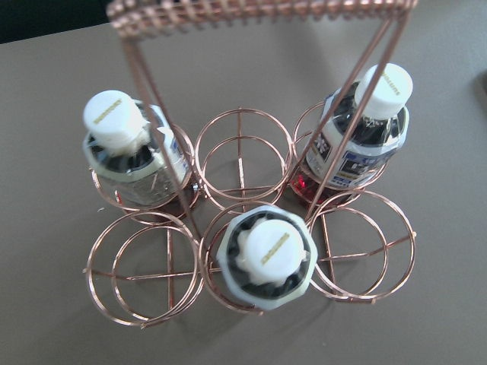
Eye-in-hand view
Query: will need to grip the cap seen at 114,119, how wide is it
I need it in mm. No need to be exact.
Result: I'd put it at 36 millimeters.
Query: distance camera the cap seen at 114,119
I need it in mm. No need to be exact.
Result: About 240 millimeters from the camera.
